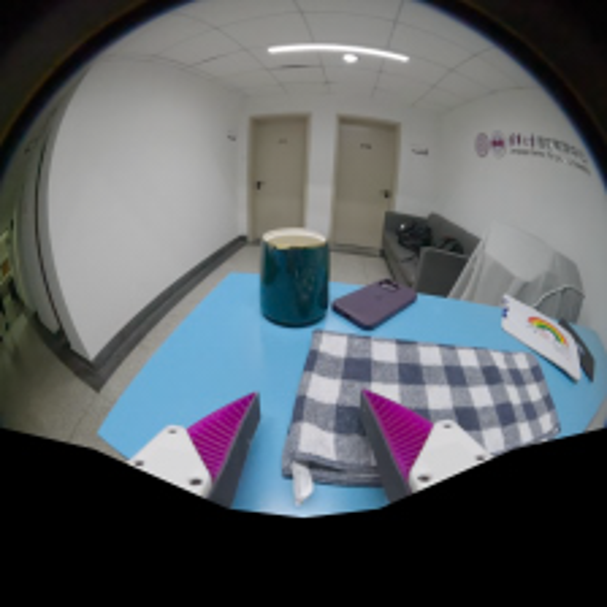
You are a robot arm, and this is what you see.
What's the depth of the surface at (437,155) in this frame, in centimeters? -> 262.0 cm
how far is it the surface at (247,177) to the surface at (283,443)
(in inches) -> 148.8 in
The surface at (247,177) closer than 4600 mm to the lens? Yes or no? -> yes
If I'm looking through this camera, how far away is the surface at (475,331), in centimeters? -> 33.3 cm
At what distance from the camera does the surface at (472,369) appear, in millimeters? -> 237 mm
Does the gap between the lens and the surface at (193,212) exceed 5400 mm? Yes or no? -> no
